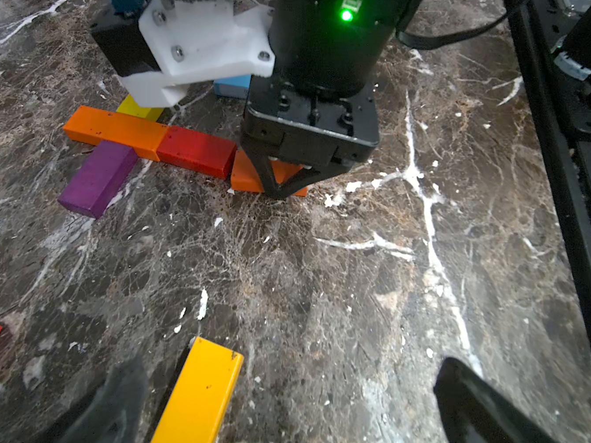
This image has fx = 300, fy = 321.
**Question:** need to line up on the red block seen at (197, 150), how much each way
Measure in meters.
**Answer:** 0.072 m to the left, then 0.015 m up

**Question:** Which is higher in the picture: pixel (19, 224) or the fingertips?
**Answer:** pixel (19, 224)

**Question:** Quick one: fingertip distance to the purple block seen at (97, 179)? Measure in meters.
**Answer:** 0.208 m

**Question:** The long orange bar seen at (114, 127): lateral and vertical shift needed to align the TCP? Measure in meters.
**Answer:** 0.147 m to the left, then 0.027 m up

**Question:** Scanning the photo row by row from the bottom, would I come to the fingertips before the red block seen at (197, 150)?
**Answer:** yes

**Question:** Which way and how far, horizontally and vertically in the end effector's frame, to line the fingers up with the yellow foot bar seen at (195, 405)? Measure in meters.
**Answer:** 0.047 m to the left, then 0.072 m down

